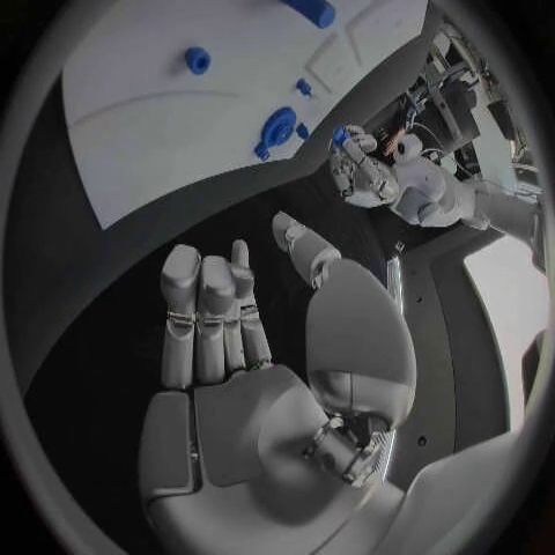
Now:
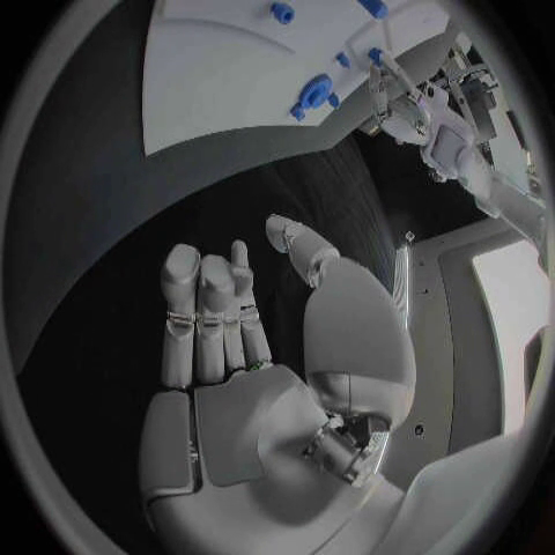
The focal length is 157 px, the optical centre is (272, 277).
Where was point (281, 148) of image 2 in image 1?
[255, 185]
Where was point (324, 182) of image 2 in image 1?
[309, 205]
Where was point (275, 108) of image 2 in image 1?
[236, 152]
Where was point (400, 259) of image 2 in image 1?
[392, 269]
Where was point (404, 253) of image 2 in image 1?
[395, 263]
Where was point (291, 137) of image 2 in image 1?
[264, 172]
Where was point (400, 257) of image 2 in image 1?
[391, 267]
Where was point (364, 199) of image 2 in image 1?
[351, 216]
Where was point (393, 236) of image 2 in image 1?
[383, 248]
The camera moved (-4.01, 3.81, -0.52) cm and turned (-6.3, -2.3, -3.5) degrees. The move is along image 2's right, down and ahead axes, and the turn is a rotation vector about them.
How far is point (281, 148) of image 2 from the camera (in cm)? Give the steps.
In image 1: (255, 185)
Lens distortion: too large to triangulate
Depth by eye ≈ 35.2 cm
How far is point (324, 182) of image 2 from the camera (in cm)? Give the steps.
In image 1: (309, 205)
Lens distortion: too large to triangulate
Depth by eye ≈ 115.2 cm
